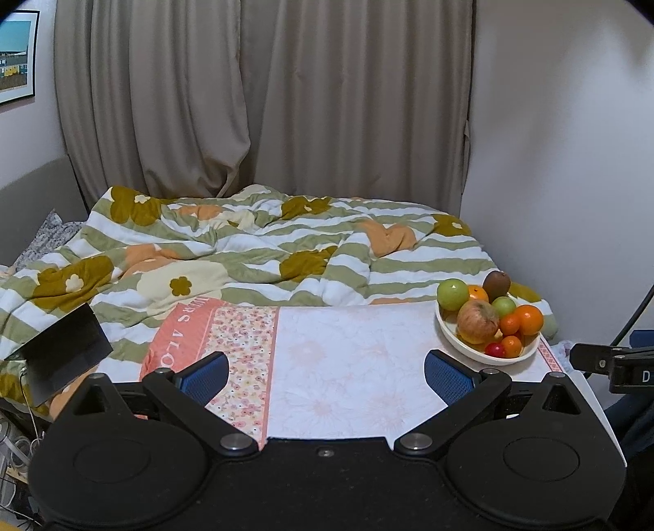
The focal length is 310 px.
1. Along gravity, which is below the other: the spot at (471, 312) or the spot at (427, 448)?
spot at (471, 312)
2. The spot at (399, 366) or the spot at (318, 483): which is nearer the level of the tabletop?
spot at (399, 366)
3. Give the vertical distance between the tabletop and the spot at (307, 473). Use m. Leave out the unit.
0.278
